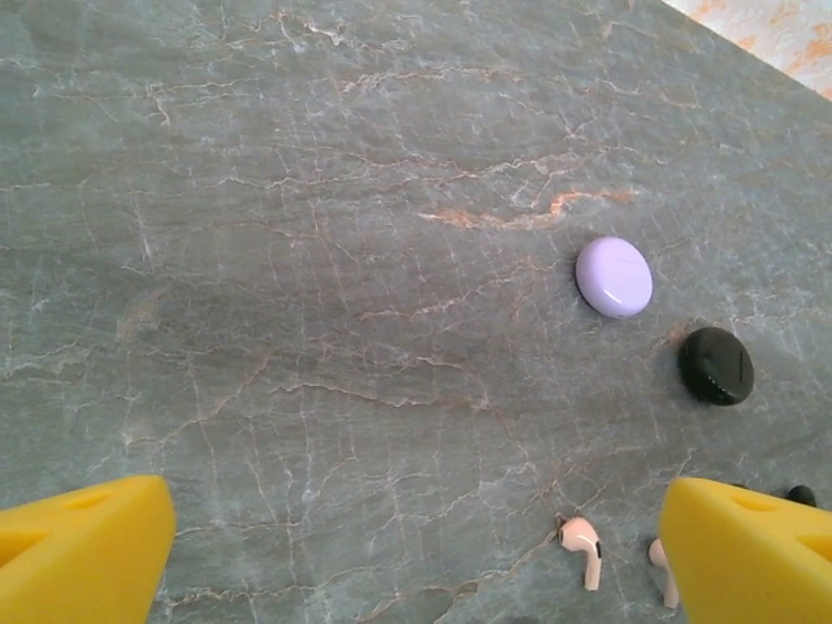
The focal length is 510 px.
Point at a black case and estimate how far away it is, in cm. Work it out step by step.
Location: (716, 365)
Edge pixels: (703, 328), (728, 404)
Size in pixels = √((728 − 703)² + (404 − 328)²) = 80 px
Physical size ≈ 4.7 cm
Distance = focal length × physical size ÷ size in pixels = 510 × 4.7 ÷ 80 = 30.0 cm
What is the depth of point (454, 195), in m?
0.286
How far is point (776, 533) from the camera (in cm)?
6.8
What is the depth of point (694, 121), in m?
0.425
